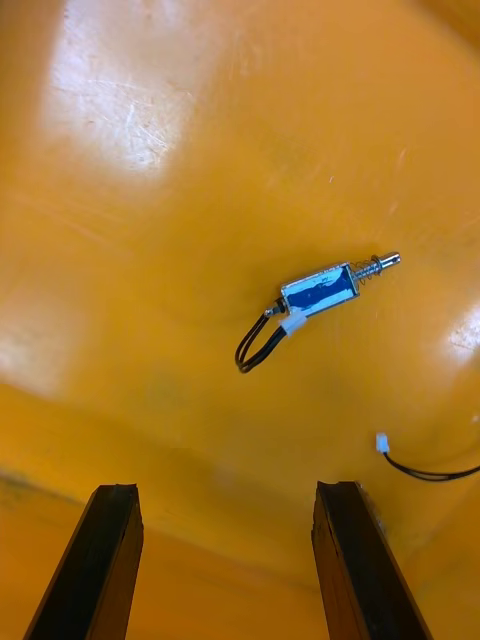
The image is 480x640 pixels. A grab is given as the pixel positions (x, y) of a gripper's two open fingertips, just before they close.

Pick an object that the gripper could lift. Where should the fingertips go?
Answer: [[269, 256], [329, 328]]

